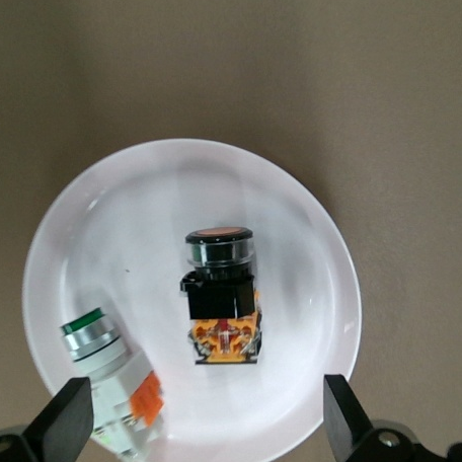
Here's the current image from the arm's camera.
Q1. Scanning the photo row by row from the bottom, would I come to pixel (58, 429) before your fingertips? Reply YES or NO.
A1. YES.

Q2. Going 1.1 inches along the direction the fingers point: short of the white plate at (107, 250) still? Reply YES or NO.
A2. YES.

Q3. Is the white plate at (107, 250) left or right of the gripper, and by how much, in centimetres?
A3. About 6.1 centimetres left, I think.

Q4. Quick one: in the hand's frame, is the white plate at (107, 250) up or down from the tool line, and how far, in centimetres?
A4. Go 4.6 centimetres up.

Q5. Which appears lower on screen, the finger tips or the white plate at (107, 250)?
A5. The finger tips are lower in the picture.

